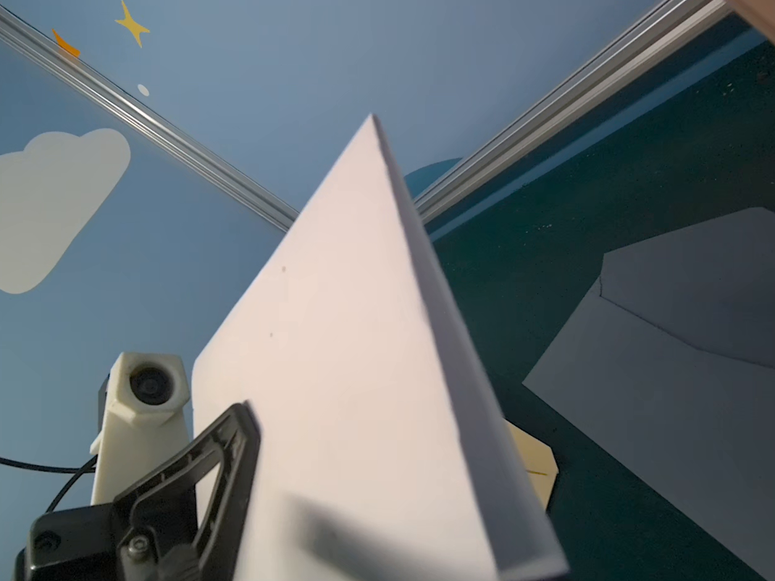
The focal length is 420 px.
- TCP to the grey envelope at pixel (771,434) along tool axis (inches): 4.2
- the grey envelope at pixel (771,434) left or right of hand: right
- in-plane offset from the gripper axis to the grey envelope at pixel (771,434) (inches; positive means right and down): [8.7, 2.0]
